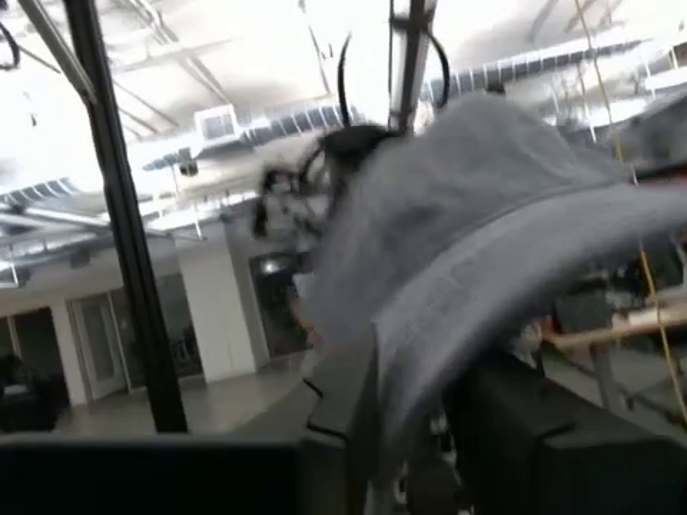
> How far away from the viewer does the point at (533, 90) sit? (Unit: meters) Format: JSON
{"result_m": 4.54}
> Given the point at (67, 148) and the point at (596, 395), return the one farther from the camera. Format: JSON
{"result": "point at (67, 148)"}
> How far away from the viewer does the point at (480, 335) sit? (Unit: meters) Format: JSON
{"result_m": 0.09}
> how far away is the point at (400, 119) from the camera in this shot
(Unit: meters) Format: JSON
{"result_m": 3.35}
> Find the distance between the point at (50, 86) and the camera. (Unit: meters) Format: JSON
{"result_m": 3.13}
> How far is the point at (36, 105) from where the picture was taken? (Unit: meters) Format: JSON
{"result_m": 3.26}
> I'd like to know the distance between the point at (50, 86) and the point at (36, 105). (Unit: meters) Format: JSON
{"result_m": 0.24}
